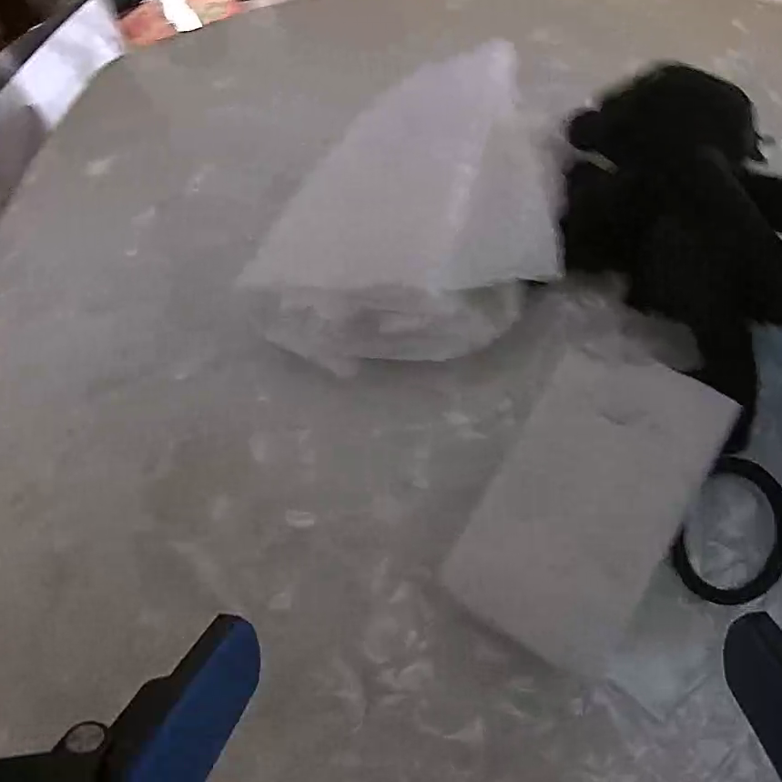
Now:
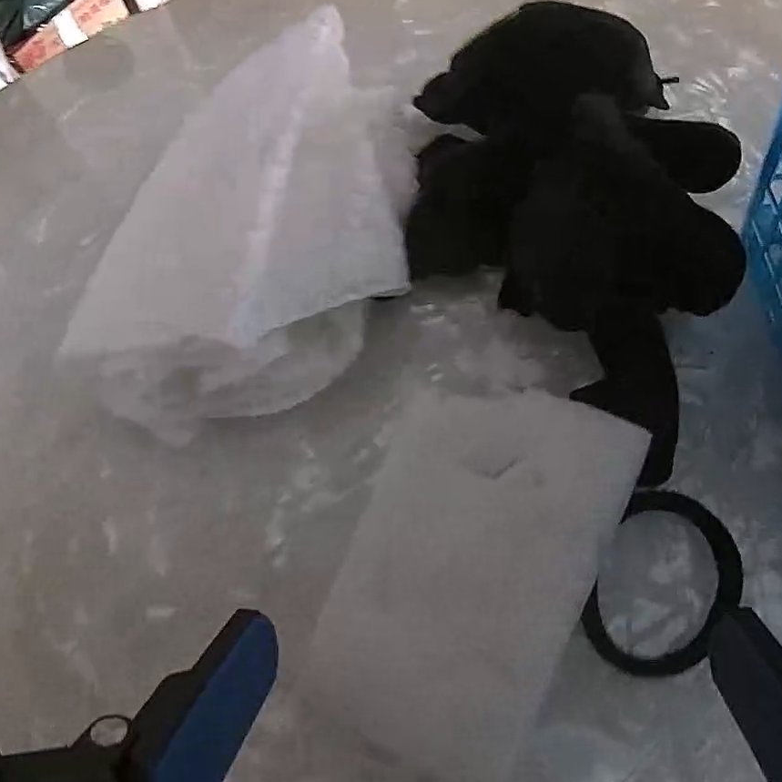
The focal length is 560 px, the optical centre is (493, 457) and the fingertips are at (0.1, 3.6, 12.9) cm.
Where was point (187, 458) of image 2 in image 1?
[343, 391]
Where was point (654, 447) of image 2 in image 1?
[741, 419]
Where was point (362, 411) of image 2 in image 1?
[505, 370]
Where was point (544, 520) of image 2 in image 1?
[658, 462]
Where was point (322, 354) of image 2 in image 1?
[482, 319]
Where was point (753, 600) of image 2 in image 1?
out of view
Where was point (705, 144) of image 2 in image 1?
out of view
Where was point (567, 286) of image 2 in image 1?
[684, 290]
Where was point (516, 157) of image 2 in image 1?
[644, 190]
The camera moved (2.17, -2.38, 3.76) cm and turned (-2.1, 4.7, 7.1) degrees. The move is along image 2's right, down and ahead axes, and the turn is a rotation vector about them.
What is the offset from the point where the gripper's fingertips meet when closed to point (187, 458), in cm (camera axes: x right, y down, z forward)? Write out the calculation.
Same point in image 1: (343, 391)
Lens distortion: too large to triangulate
Depth ≈ 15.6 cm
Right of the camera ≈ -9.6 cm
Down from the camera ≈ 0.0 cm
From the fingertips = (right, down, depth) - fingertips = (-9.6, 0.0, 15.6) - (0.1, 3.6, 12.9) = (-9.7, -3.6, 2.7) cm
Would closing now pinch that exact spot? no
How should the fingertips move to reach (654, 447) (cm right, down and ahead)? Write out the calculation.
Same point in image 1: (741, 419)
Lens distortion: significant, but it mostly cancels in the depth
Corrected for the turn = (741, 419) rotated by (2.1, -4.7, -7.1) degrees = (681, 373)
Shift in y = 373 - 447 = -74 px
Pixels from centre = 373 - 457 = -84 px
Depth = (focal length × move down - pixels from centre × move ahead) / shift = (560 × (-2.38) - (-84) × 3.76) / (-74) = (-1332.8 - (-315.84)) / (-74) = -1016.96 / (-74) = 13.7 cm
Right of the camera = (x - centre x) × depth / focal length = (654 - 493) × 13.7 / 560 = 3.9 cm
Down from the camera = (y - centre y) × depth / focal length = (447 - 457) × 13.7 / 560 = -0.2 cm
From the fingertips = (right, down, depth) - fingertips = (3.9, -0.2, 13.7) - (0.1, 3.6, 12.9) = (3.8, -3.8, 0.8) cm
Would closing now pinch that exact spot? no
